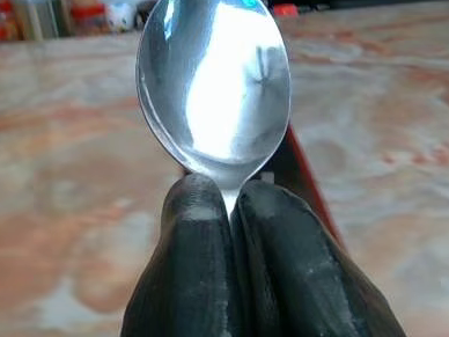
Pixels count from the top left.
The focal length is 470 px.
Input: I need the width of the spoon seen at (213,79). Use millimetres.
Output: Around 46 mm
Input: From where this photo was taken, how far away is the spoon seen at (213,79), in millimetres?
Output: Around 117 mm
